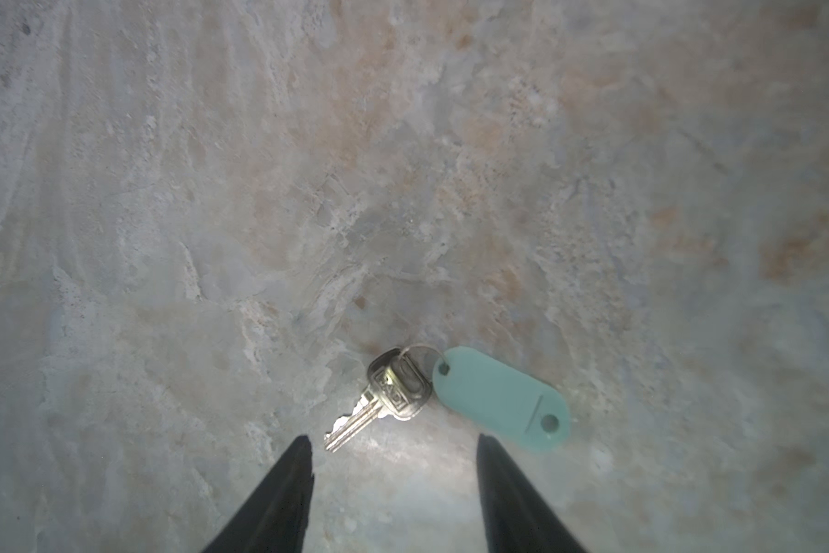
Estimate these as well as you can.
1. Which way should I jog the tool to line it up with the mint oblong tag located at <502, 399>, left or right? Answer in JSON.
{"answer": "right"}
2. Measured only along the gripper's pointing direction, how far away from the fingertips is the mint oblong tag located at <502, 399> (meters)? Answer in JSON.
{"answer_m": 0.022}
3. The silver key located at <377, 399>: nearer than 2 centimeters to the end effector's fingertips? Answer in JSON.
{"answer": false}
